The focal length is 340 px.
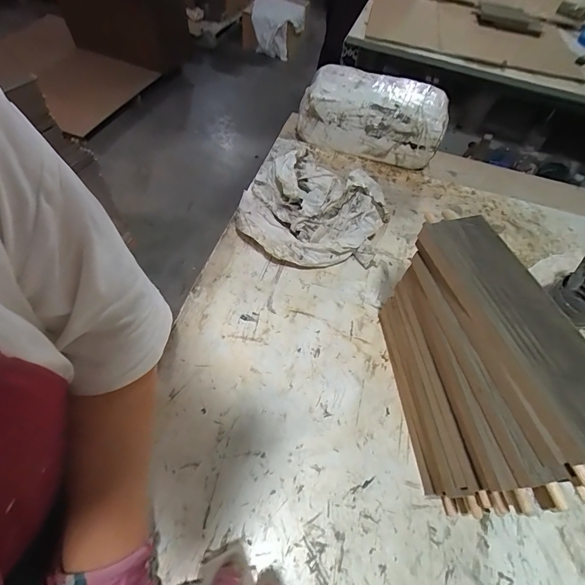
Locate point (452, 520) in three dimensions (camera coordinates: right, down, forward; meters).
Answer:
(0.153, 0.218, 0.330)

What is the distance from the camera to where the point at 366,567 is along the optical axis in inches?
12.04

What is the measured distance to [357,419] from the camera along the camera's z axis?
0.375 meters

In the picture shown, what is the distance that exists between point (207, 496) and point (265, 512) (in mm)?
56

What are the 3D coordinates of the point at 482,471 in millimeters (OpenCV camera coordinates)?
(144, 136, 261)

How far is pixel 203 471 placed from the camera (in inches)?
13.16

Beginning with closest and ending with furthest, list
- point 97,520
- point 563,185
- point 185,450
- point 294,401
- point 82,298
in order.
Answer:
1. point 82,298
2. point 97,520
3. point 185,450
4. point 294,401
5. point 563,185

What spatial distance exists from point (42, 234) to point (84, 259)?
2.8 centimetres

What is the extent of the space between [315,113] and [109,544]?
0.661 m

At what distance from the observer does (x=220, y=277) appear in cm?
46.8

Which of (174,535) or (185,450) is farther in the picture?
(185,450)

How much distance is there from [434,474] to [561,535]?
0.140m

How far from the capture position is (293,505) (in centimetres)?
32.7

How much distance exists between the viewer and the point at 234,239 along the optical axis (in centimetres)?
50.8

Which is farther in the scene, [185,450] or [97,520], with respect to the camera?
[185,450]

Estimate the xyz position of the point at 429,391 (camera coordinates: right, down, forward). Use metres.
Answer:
(0.130, 0.094, 0.328)

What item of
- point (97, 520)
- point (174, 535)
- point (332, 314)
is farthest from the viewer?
point (332, 314)

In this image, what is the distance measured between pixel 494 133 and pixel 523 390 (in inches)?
54.67

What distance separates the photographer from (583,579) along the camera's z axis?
1.036ft

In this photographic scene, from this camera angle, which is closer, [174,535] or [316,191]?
[174,535]

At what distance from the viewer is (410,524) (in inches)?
12.87

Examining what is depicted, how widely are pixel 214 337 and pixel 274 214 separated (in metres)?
0.191

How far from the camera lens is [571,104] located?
0.887 m
